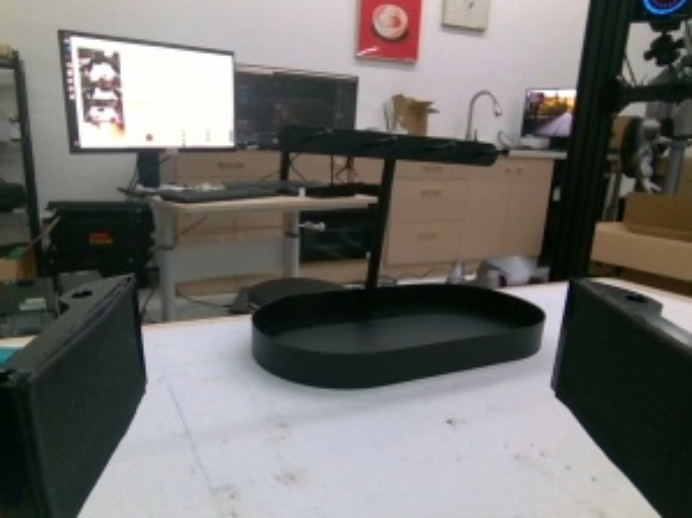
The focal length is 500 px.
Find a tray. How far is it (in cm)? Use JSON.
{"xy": [355, 338], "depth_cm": 49.0}
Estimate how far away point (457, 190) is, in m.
3.239
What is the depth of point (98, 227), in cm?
268.9
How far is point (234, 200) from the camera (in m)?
1.654
